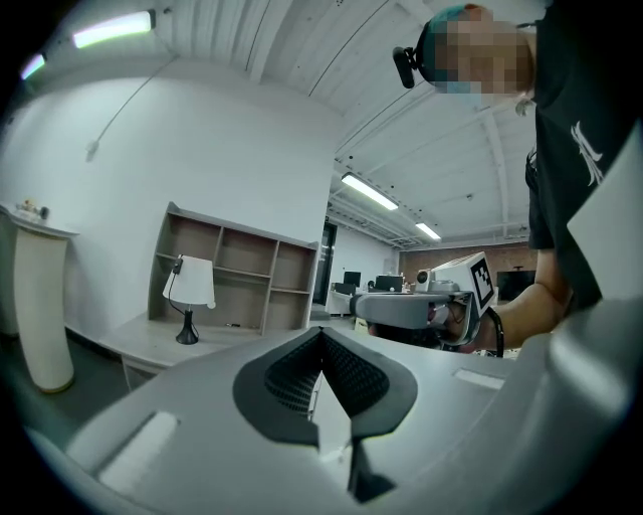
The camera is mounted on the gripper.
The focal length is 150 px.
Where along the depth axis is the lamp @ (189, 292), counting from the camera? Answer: About 43cm
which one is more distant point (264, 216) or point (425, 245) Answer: Point (425, 245)
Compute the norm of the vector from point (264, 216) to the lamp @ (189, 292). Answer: About 62cm
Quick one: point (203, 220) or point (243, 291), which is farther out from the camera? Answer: Point (243, 291)
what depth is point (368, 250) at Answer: About 465cm
